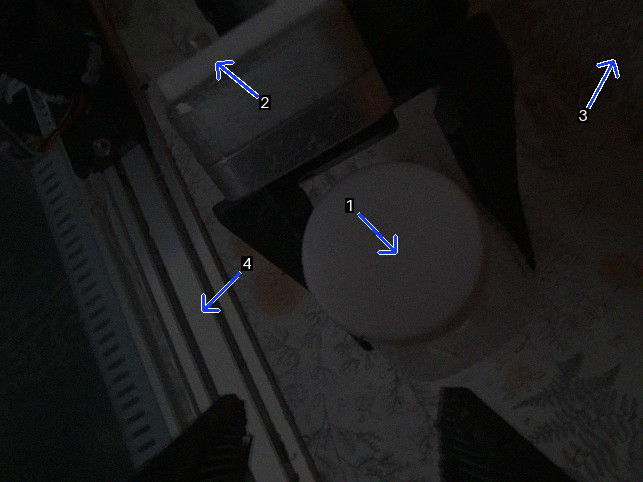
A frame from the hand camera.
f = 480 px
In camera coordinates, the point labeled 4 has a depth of 0.350 m.
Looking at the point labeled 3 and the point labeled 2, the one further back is the point labeled 3.
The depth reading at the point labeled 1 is 0.100 m.
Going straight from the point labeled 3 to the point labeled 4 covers 0.309 m.
